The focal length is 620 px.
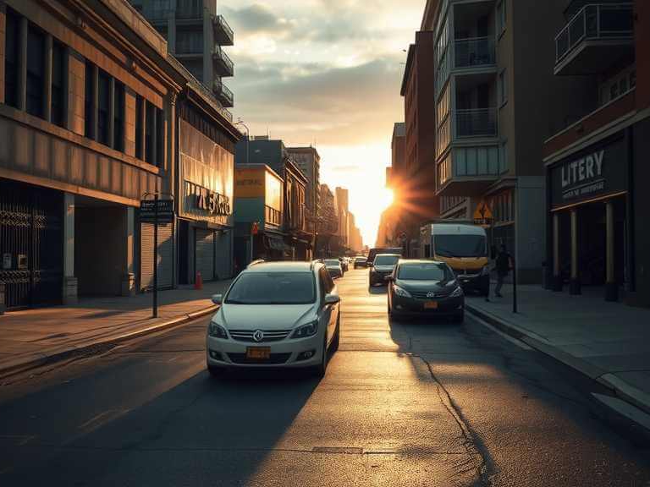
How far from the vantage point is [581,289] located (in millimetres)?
25359

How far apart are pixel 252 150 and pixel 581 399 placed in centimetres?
6348

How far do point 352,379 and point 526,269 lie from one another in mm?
24940

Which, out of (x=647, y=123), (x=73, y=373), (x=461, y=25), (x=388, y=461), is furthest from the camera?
(x=461, y=25)

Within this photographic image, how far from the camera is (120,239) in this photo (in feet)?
76.2

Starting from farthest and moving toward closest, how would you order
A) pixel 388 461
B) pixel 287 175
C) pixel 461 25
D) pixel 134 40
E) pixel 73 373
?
pixel 287 175 → pixel 461 25 → pixel 134 40 → pixel 73 373 → pixel 388 461

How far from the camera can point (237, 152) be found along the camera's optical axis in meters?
70.1

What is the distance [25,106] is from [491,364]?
47.3ft

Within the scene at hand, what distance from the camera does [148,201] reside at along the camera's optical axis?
53.3 ft

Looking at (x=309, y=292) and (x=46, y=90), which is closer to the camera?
(x=309, y=292)

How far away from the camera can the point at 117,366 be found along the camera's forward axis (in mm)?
9377

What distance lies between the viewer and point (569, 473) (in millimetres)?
4825

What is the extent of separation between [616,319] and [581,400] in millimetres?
8282

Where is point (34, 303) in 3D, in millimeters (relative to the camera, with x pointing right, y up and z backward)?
(-8609, -1769, -17749)

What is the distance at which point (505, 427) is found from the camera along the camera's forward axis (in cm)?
608

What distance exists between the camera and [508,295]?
24062 millimetres

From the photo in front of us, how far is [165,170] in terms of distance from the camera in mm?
27611

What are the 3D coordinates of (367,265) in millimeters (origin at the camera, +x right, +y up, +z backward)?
(5097, -2609, -74941)

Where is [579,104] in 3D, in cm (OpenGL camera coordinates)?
(1239, 681, -3106)

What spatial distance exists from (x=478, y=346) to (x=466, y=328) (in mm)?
2831

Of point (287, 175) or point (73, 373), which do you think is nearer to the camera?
point (73, 373)

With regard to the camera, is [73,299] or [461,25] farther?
[461,25]

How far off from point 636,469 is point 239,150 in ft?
221
